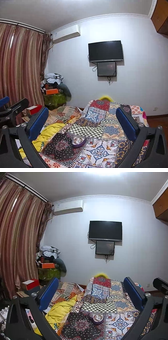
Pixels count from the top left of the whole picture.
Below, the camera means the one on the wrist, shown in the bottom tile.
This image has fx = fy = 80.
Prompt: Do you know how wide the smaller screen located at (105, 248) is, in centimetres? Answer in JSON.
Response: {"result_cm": 38.7}

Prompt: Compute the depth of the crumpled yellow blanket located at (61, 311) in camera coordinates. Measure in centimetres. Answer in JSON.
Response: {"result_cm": 46.1}

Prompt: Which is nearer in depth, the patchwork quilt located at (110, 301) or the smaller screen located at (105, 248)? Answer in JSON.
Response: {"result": "patchwork quilt"}

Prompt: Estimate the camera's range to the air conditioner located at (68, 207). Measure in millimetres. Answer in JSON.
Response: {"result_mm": 1719}

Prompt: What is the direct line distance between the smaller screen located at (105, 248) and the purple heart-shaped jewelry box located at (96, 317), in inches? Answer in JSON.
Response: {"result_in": 54.8}

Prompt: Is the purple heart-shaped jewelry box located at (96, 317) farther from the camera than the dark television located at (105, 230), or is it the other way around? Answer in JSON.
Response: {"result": "dark television"}

